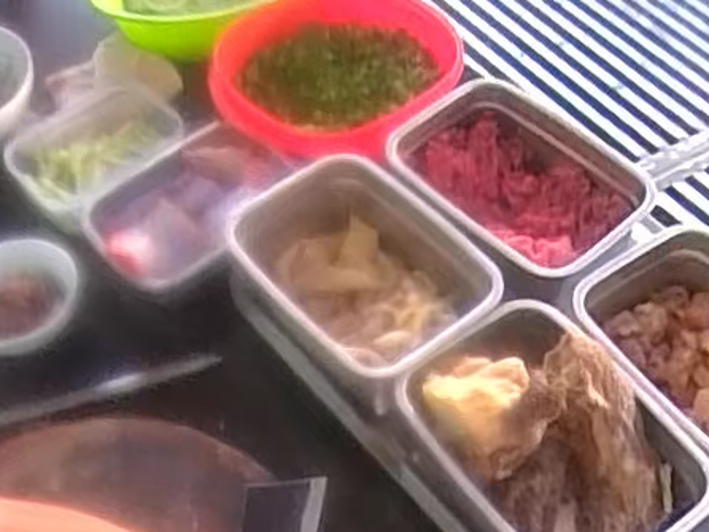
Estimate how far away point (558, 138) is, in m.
0.818
